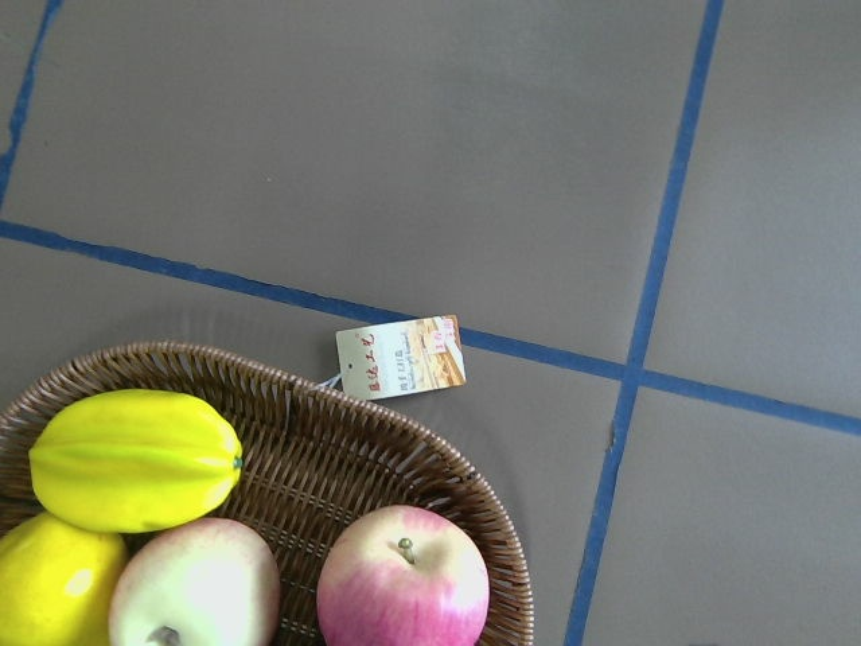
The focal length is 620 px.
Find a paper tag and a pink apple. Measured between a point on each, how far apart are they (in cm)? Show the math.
Paper tag: at (390, 360), depth ≈ 35.9 cm
Pink apple: at (405, 572), depth ≈ 28.6 cm
Gap across the image ≈ 9.4 cm
Depth gap = 35.9 − 28.6 = 7.3 cm
Distance = √(gap across the image² + depth gap²) = √(9.4² + 7.3²) = 11.9 cm
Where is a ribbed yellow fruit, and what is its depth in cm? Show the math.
Pixel: (132, 460)
Opposite edges: (30, 460), (241, 460)
Size in the image = 241 − 30 = 211 px
Physical size ≈ 10.2 cm
Depth = focal length × physical size ÷ size in the image = 620 × 10.2 ÷ 211 = 30.0 cm
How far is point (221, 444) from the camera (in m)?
0.31
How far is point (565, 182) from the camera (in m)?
0.38
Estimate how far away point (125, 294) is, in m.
0.37
